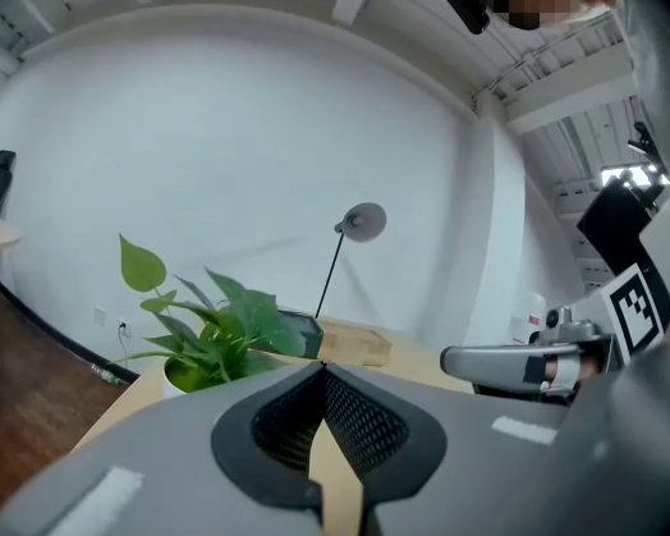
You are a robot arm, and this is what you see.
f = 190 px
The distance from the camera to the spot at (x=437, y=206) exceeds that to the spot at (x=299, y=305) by 23.6 cm.
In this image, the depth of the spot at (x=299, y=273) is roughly 93.0 cm.
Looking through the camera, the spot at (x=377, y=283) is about 106.8 cm away.
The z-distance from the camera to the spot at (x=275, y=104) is 82.3 cm.
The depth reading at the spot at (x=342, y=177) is 96.5 cm.
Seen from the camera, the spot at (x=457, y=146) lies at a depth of 122.3 cm.
